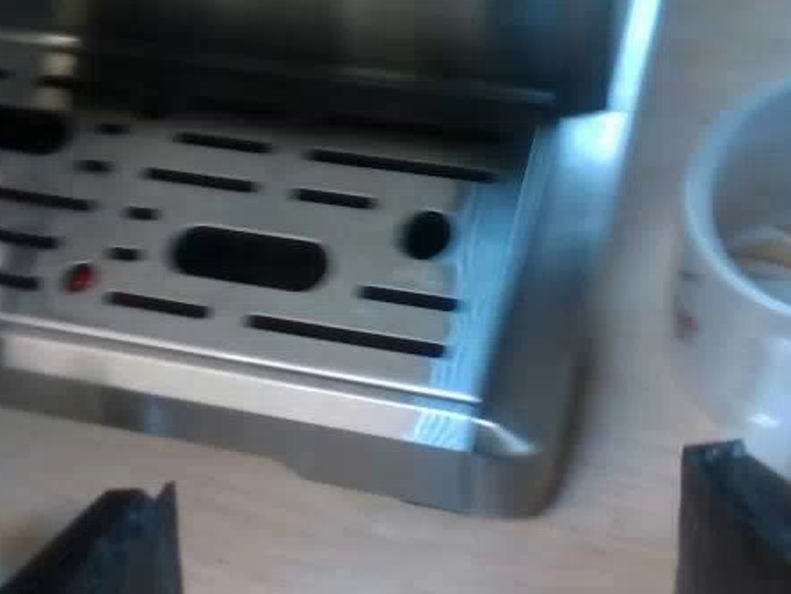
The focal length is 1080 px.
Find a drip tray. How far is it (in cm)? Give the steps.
Location: (340, 297)
Edges: (179, 436), (222, 105)
Span in pixels = sqrt((222 - 179)^2 + (436 - 105)^2) = 334 px
Physical span: about 11.7 cm
Depth = focal length * physical span / span in pixels = 1080 * 11.7 / 334 = 37.8 cm
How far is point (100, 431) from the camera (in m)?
0.399
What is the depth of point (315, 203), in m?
0.362
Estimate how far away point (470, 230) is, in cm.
34.9
